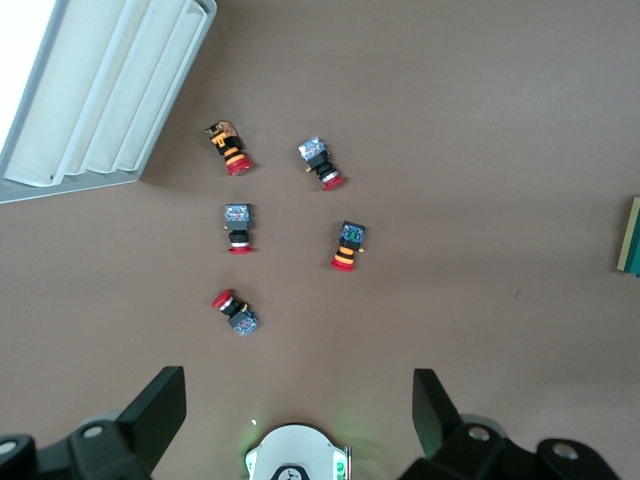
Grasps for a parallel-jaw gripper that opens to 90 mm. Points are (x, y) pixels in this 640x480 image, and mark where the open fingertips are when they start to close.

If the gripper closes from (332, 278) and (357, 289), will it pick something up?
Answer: No

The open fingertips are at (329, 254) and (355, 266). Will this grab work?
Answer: Yes

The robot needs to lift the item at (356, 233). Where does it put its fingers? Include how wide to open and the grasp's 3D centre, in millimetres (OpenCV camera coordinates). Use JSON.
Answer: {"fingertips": [[332, 240], [366, 249]], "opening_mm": 58, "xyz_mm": [42, 1, 627]}

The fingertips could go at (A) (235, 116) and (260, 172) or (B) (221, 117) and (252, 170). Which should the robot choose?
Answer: B

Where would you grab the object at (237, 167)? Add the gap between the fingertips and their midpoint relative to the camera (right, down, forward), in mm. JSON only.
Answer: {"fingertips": [[216, 155], [246, 139]], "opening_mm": 51, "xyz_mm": [-139, -147, 589]}

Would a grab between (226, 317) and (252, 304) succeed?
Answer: Yes

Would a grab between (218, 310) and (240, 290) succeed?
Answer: Yes

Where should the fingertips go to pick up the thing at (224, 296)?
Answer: [[225, 320], [250, 301]]

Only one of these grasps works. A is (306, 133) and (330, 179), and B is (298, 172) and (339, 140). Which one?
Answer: B

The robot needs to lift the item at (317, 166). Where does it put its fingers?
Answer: [[306, 172], [336, 154]]

